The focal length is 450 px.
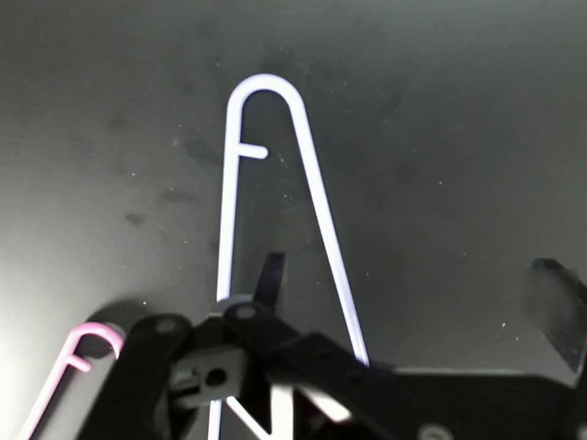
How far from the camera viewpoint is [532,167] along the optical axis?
224mm

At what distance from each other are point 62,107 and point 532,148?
243 mm

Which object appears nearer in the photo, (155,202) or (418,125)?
(418,125)

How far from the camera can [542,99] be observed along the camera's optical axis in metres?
0.21

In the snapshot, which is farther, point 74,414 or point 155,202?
point 74,414

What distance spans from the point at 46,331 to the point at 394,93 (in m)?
0.26

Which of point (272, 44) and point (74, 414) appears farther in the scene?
point (74, 414)

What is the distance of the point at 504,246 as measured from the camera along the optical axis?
0.24 m

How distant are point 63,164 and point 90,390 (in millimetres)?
157

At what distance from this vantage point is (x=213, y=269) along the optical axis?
0.27 meters

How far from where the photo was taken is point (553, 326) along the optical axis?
0.450ft

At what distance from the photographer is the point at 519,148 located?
22.2 cm

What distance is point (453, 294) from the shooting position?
0.845 feet

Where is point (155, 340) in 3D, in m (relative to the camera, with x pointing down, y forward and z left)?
(0.028, 0.106, 0.032)

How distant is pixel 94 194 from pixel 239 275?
93 mm

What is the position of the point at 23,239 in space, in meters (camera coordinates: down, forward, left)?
(0.012, 0.277, 0.159)

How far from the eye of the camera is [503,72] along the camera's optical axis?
0.21 metres
